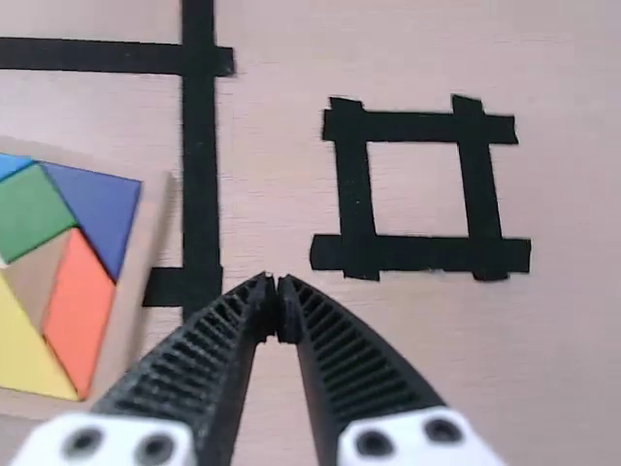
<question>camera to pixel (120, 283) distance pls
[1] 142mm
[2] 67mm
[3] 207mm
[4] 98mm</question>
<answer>3</answer>
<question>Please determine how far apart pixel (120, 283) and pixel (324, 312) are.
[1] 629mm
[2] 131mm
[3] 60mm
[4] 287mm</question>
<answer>2</answer>
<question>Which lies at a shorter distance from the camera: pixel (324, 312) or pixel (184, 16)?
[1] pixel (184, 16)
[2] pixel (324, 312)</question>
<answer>2</answer>
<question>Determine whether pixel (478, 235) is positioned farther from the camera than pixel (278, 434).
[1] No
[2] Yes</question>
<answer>2</answer>
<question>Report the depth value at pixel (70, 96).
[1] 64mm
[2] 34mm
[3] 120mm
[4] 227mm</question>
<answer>4</answer>
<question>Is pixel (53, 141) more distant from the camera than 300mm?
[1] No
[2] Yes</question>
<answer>1</answer>
